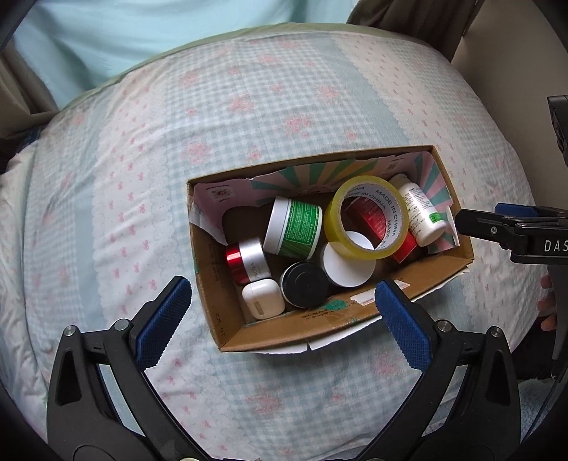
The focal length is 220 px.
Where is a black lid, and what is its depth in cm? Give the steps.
Position in the image: (304, 284)
Edges: (283, 296), (326, 275)
Size in the image = sqrt((326 - 283)^2 + (296 - 275)^2) = 48 px
Real size ≈ 5.3 cm
Depth = focal length * real size / size in the image = 220 * 5.3 / 48 = 24.3 cm
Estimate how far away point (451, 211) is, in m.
0.228
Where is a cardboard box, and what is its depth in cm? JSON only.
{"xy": [305, 330], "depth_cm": 18.4}
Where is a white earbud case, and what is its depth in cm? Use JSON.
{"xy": [263, 298], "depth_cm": 23.3}
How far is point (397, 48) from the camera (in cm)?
44.2
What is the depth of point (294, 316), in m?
0.231
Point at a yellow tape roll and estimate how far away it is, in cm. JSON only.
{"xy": [369, 216], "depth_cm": 26.5}
